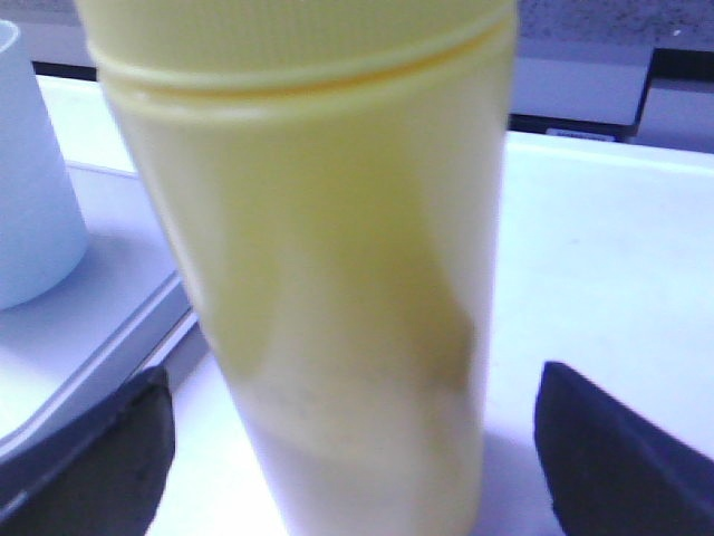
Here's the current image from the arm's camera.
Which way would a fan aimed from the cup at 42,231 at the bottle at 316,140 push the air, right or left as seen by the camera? right
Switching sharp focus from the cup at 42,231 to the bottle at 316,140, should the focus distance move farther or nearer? nearer
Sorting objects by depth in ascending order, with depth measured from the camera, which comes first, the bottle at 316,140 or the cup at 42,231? the bottle
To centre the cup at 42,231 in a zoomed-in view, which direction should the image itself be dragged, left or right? right
